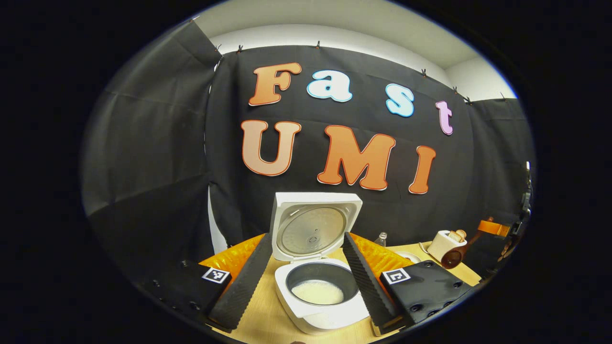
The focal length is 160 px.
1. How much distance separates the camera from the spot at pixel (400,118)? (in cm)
Roughly 64.5 centimetres
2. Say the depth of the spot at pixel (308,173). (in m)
Roughly 0.742 metres
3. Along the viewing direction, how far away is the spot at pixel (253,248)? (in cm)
Roughly 11.0 centimetres
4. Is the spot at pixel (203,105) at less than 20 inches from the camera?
No
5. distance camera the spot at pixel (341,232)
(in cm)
Roughly 43.7 centimetres
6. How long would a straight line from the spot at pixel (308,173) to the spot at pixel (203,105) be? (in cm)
Roughly 76.4 centimetres
